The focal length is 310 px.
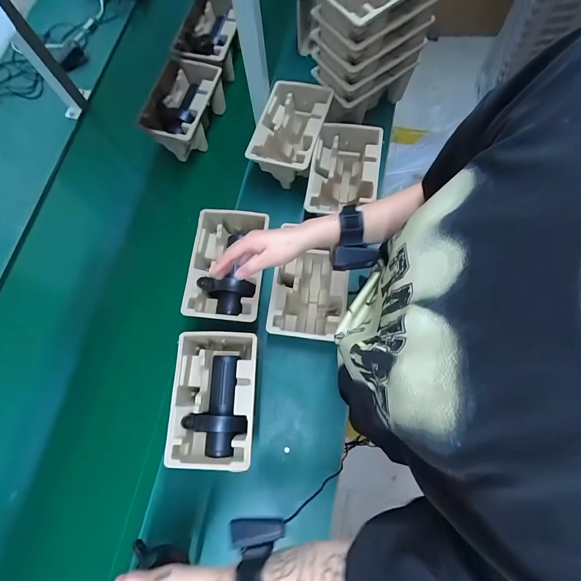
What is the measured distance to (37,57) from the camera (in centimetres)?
71.9

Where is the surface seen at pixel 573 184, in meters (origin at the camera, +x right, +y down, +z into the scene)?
(0.163, -0.061, 0.179)

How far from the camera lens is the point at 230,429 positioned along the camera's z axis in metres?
0.530

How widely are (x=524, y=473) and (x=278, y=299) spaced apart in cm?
44.9

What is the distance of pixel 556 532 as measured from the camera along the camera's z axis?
0.525ft

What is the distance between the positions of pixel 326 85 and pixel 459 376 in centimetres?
70.3

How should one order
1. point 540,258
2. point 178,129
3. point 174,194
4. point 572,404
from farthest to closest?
point 174,194
point 178,129
point 540,258
point 572,404

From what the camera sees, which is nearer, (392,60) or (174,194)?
(392,60)

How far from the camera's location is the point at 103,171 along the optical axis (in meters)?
1.170

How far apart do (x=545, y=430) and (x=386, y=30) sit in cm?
71.5

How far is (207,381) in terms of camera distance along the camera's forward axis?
1.871 feet

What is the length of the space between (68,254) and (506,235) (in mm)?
1610

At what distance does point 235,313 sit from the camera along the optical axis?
23.21 inches

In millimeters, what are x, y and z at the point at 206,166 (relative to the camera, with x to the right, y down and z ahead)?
(-320, -471, 1183)

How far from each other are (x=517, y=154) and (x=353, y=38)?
51.5cm

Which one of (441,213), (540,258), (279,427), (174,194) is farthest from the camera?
(174,194)

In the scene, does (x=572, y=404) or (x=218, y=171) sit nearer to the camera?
(x=572, y=404)

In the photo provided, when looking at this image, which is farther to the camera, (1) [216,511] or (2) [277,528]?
(1) [216,511]

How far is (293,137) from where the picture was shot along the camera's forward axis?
740 mm

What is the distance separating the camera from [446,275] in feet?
0.817

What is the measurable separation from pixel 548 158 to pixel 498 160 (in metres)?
0.038

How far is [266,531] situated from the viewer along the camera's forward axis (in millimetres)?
387

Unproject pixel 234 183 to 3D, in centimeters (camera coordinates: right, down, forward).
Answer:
(-23.4, -44.5, 129.8)
